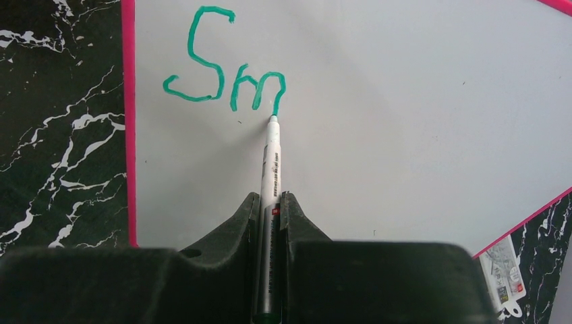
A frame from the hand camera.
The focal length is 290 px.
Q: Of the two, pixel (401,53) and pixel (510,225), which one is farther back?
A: Pixel (510,225)
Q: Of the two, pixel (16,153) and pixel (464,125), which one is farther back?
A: Pixel (16,153)
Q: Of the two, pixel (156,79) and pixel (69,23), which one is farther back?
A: Pixel (69,23)
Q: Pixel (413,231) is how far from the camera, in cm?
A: 32.8 centimeters
